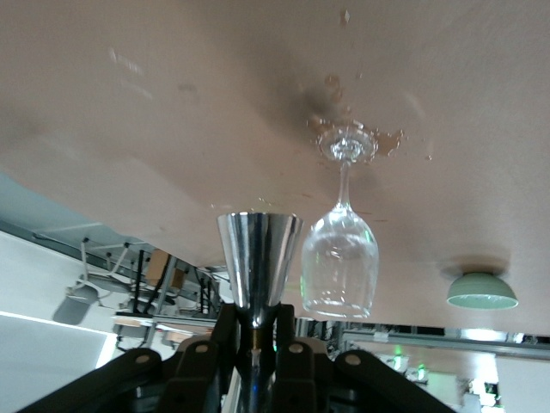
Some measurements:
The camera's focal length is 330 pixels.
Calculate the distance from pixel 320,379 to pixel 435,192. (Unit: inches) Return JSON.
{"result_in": 16}

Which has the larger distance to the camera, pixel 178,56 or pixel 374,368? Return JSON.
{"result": "pixel 178,56"}

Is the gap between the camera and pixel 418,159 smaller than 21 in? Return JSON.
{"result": true}

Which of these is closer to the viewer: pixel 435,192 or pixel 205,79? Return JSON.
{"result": "pixel 205,79"}

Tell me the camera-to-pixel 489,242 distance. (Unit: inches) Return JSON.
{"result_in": 23}

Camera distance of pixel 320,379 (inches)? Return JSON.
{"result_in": 4}

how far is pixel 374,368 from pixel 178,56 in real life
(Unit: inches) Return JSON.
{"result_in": 12}

